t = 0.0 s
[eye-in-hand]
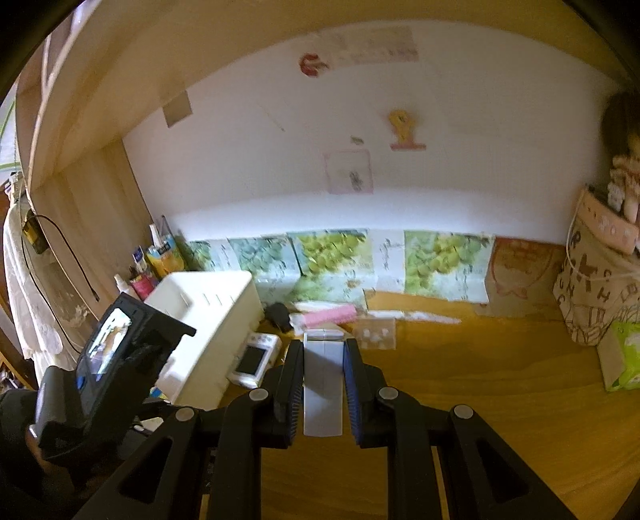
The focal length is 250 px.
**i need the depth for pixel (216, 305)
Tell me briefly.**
Pixel (216, 305) sits about 48.4 cm away.

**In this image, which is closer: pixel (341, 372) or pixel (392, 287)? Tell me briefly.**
Pixel (341, 372) is closer to the camera.

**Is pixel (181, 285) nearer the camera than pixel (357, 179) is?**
Nope

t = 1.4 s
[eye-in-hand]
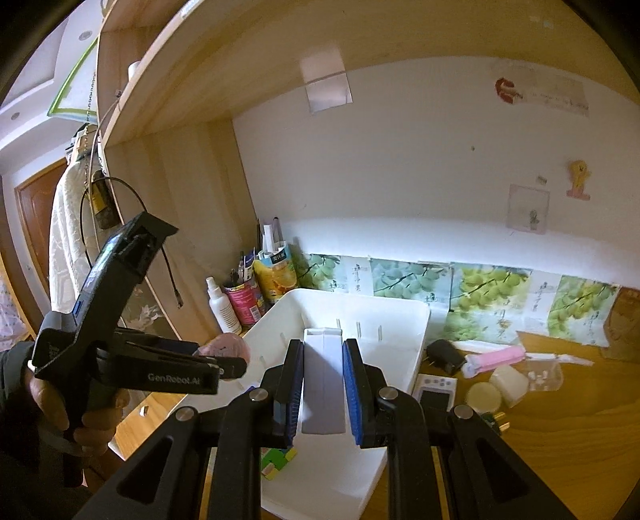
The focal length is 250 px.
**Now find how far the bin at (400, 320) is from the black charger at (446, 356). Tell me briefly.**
The distance is about 9.0 cm.

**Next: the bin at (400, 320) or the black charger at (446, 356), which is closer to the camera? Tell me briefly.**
The nearer one is the black charger.

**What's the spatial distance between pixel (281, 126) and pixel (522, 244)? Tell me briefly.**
Somewhere around 47.6 cm.

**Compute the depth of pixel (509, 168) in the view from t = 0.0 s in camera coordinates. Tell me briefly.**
Around 25.3 cm.

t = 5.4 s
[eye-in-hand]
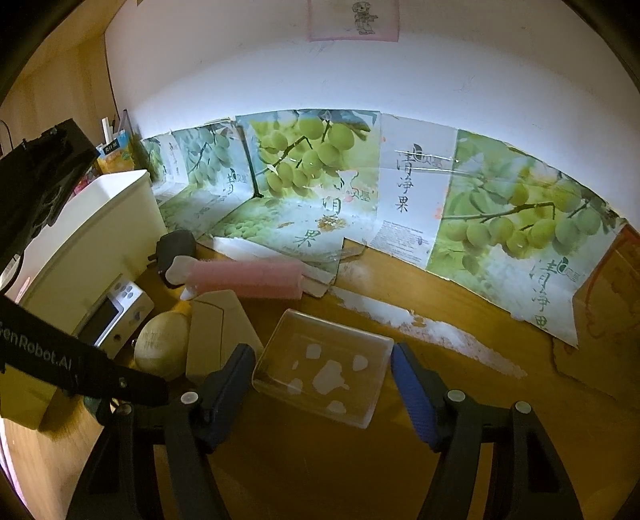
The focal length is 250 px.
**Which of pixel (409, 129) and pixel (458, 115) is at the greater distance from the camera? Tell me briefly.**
Pixel (409, 129) is further.

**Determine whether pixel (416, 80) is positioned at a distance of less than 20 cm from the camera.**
Yep

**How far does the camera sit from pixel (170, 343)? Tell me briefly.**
The depth is 13.4 cm.

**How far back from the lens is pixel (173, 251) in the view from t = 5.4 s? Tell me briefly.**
Depth: 18.6 cm.

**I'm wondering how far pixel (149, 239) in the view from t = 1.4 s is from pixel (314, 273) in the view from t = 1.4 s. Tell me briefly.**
44.6 cm

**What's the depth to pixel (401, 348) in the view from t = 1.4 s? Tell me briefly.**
The depth is 37.6 cm.

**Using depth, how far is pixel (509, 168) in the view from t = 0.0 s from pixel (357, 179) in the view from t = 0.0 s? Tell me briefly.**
Around 24.0 cm.

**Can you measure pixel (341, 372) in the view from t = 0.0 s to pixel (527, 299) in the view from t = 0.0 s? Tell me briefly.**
They're about 42.0 cm apart.

